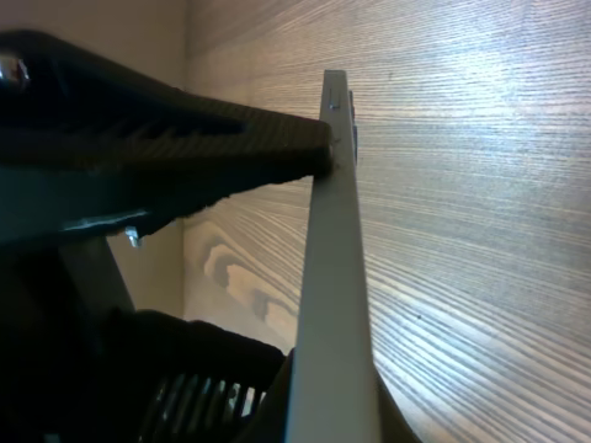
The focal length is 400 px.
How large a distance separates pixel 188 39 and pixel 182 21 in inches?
1.44

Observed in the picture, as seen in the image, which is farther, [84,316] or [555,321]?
[555,321]

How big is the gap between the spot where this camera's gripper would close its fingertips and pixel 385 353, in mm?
284

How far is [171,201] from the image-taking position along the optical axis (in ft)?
0.209

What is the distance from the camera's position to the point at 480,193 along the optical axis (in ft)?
0.881

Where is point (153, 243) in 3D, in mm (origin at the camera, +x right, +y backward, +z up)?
(-264, -772, -40)

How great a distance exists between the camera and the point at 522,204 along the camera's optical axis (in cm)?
24.4

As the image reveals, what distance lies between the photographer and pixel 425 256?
1.024 feet

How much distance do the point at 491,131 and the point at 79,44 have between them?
65.1cm

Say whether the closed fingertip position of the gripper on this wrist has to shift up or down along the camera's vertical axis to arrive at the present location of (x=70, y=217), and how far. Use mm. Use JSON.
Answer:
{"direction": "up", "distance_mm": 35}

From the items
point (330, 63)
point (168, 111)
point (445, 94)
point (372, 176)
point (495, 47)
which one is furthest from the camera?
point (330, 63)

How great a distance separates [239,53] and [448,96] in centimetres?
36.0

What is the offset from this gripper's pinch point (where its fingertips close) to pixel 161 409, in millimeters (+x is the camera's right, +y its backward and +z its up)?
(-47, -26, -20)

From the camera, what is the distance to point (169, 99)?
0.079 m

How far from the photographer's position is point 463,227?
0.281 metres

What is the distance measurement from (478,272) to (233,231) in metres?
0.400

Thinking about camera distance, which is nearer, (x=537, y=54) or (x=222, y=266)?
(x=537, y=54)

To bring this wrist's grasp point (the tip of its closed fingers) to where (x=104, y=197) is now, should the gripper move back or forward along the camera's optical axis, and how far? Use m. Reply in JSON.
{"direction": "back", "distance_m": 0.035}

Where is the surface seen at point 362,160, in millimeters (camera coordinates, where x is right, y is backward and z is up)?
(63, -366, 56)

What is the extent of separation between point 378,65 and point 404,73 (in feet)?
0.105

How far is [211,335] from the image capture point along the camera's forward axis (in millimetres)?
132

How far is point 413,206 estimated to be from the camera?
319 millimetres

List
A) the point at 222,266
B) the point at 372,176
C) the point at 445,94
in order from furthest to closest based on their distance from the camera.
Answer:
the point at 222,266
the point at 372,176
the point at 445,94

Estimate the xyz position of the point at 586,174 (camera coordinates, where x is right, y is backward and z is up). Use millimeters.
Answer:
(166, -212, 27)

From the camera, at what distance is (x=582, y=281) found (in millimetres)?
217

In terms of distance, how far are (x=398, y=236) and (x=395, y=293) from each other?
0.050m

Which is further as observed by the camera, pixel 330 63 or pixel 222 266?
pixel 222 266
